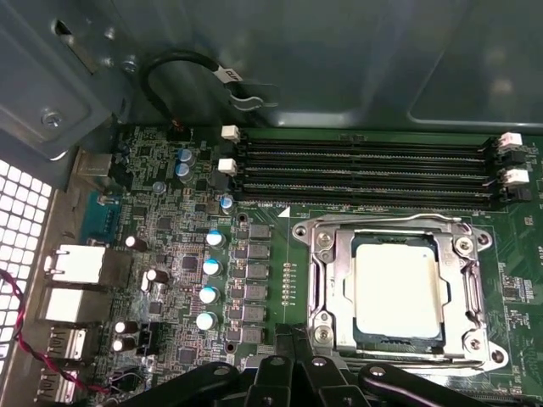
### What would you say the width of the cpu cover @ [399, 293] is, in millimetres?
Roughly 40 millimetres.

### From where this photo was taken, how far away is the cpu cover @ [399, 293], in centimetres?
Roughly 16.0 centimetres.

